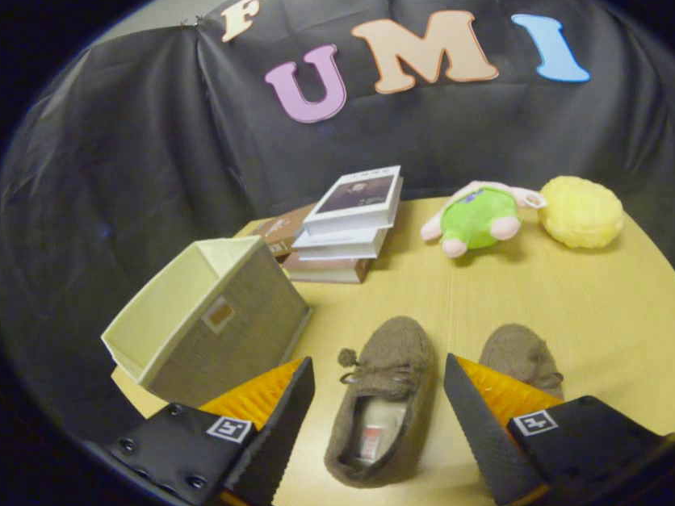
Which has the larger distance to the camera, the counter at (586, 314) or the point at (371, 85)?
the point at (371, 85)
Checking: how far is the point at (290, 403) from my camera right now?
approximately 9.9cm
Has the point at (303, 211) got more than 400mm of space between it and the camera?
yes
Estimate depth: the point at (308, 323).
approximately 41.6cm
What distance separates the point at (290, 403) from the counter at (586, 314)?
approximately 37.3cm
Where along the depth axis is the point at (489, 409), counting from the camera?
approximately 7.5cm
